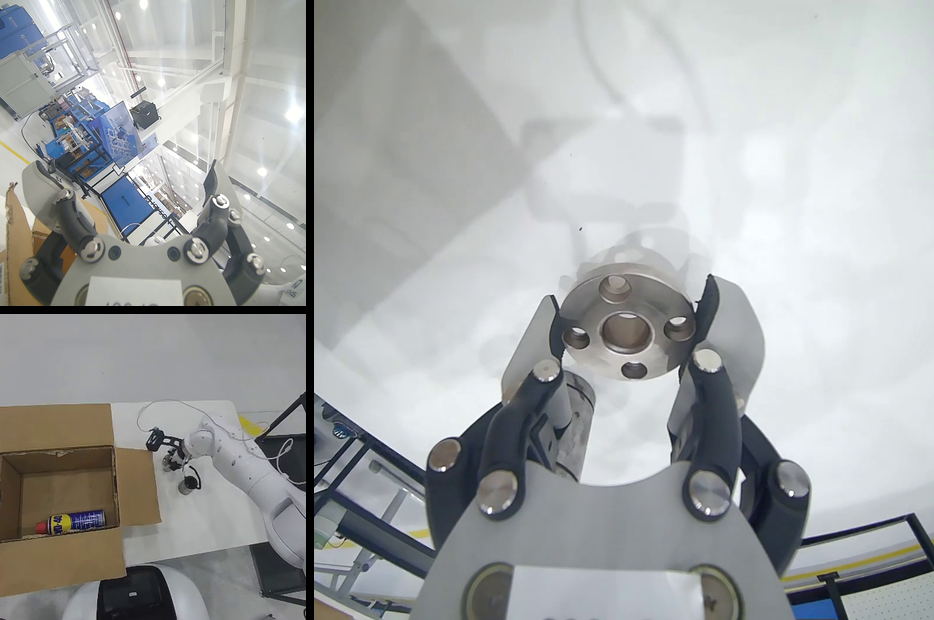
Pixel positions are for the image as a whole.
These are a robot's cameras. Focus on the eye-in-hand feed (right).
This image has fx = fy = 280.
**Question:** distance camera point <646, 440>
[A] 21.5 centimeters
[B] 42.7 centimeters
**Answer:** [A] 21.5 centimeters

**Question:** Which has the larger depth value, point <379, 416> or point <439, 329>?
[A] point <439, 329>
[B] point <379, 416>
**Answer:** [B] point <379, 416>

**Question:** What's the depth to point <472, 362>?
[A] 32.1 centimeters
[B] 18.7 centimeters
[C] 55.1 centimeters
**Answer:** [B] 18.7 centimeters

